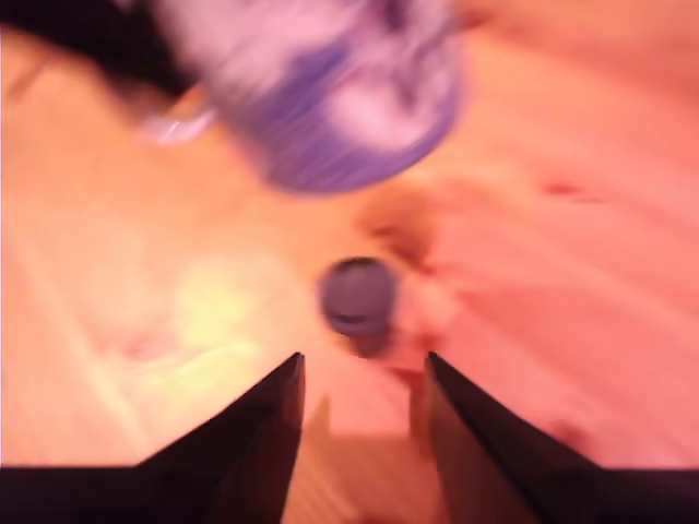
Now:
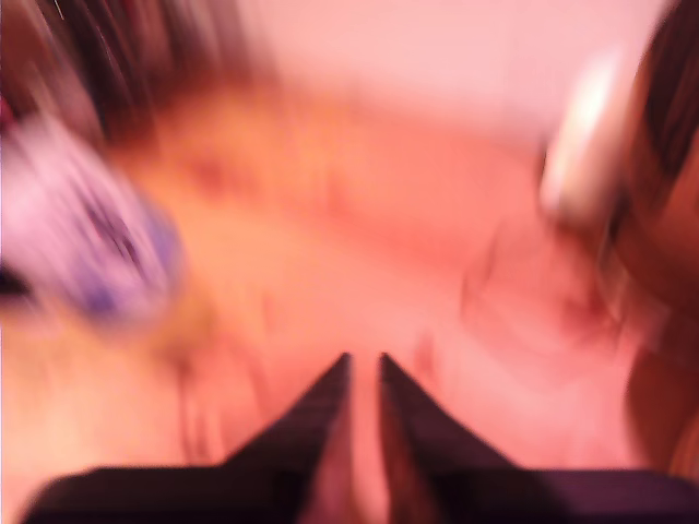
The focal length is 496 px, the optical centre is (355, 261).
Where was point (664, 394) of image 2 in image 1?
out of view
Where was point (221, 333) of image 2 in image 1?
[459, 204]
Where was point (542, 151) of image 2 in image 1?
out of view
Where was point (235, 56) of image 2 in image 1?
out of view
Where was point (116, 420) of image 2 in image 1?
[286, 294]
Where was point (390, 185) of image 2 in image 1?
out of view
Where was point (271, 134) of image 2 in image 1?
out of view
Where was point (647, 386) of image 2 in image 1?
out of view
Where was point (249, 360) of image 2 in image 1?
[506, 252]
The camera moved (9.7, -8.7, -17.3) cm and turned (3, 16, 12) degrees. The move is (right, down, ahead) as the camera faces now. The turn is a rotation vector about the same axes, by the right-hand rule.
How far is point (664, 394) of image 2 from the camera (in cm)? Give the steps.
Match in image 1: out of view, so can't triangulate
Depth ≈ 39.4 cm
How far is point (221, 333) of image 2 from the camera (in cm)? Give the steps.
Match in image 1: (459, 204)
Lens distortion: small
Without the rotation = (459, 204) rotated by (-3, -16, -12) degrees = (309, 225)
Shift in y = 225 − 333 = -108 px
Pixels from centre = 225 − 261 = -36 px
Depth = (focal length × move down − pixels from centre × move ahead) / shift = (496 × (-8.7) − (-36) × (-17.3)) / (-108) = (-4315.2 − 622.8) / (-108) = -4938 / (-108) = 45.7 cm
